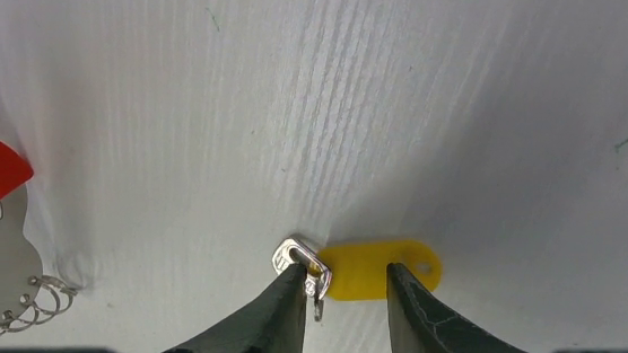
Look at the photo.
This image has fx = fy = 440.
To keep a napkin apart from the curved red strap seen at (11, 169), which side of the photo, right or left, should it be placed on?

right

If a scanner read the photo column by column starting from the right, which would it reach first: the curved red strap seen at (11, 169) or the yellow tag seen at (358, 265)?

the yellow tag

